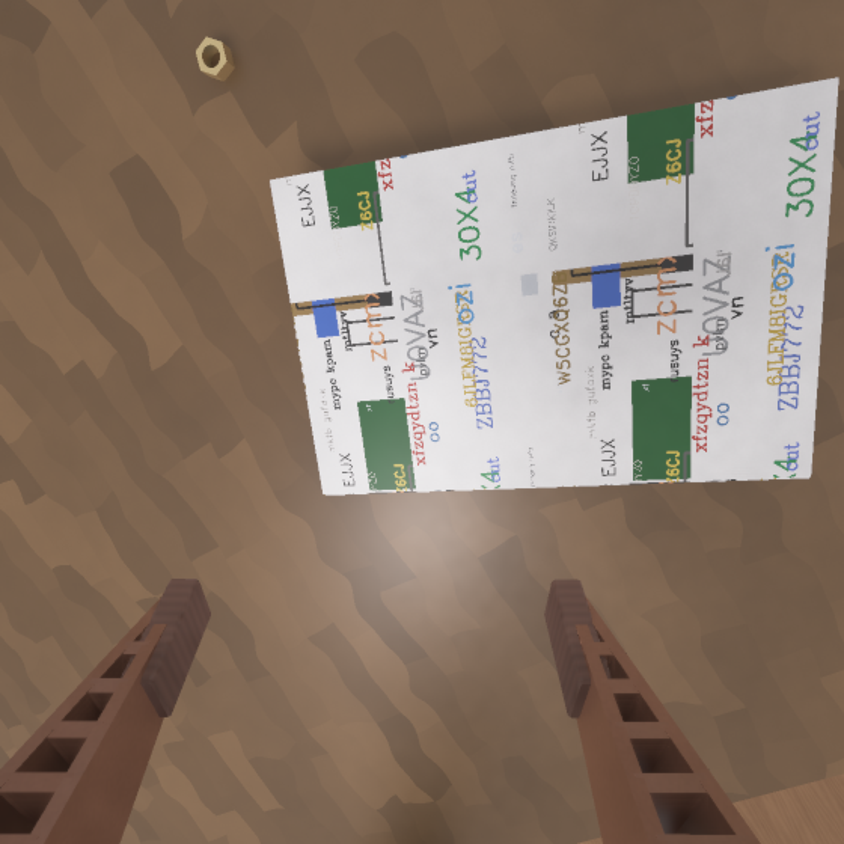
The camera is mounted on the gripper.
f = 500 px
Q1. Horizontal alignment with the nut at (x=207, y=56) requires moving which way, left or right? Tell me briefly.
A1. The nut at (x=207, y=56) lies to the gripper's left.

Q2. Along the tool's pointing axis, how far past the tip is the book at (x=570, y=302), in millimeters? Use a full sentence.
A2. The forward offset of the book at (x=570, y=302) from the gripper's fingertips along the tool axis is 110 mm.

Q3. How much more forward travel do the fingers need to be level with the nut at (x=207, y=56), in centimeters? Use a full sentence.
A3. Projected onto the approach axis, the distance from the fingertips to the nut at (x=207, y=56) comes to 19.3 cm.

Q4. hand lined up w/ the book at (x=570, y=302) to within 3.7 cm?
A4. no

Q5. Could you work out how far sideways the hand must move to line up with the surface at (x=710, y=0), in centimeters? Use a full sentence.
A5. The lateral shift required before the jaws line up with the surface at (x=710, y=0) is 11.5 cm to the right.

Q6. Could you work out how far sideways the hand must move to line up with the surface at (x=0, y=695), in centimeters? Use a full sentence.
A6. With respect to the gripper tips, the lateral displacement of the surface at (x=0, y=695) is 28.4 cm to the left.

